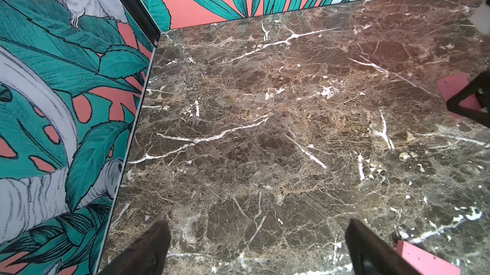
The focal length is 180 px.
- For the next grasp on the pink block at (429, 264), shift left or shift right?
= right
- How much more forward travel do the fingers need to be level with the pink block at (429, 264), in millimeters?
= 65
- wrist camera vertical offset from the gripper axis to the pink block at (429, 264)
Answer in millimeters.
= down 154
